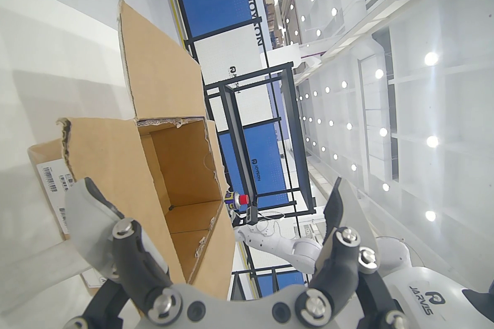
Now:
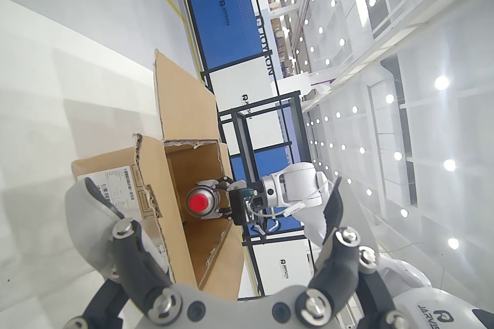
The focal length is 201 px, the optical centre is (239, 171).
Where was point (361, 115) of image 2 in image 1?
[350, 91]
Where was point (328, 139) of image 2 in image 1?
[316, 114]
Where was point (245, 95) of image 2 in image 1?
[233, 67]
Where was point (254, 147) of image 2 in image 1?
[243, 123]
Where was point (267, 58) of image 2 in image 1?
[256, 26]
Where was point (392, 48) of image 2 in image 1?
[384, 20]
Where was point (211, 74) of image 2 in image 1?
[195, 43]
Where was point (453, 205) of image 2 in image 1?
[433, 180]
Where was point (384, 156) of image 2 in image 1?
[370, 132]
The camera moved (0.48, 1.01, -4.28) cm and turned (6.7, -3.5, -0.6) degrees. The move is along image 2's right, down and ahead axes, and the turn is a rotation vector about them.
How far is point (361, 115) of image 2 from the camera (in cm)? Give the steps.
Same point in image 1: (350, 91)
Lens distortion: small
Corrected for the turn = (350, 91) rotated by (-6.7, 3.5, 0.6) degrees = (363, 116)
Parallax in x = 363 - 361 = 2 px, too small to triangulate
Depth ~ 520.2 cm
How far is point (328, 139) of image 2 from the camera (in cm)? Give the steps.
Same point in image 1: (316, 114)
Lens distortion: small
Corrected for the turn = (316, 114) rotated by (-6.7, 3.5, 0.6) degrees = (329, 138)
Parallax in x = 329 - 328 = 1 px, too small to triangulate
Depth ~ 653.7 cm
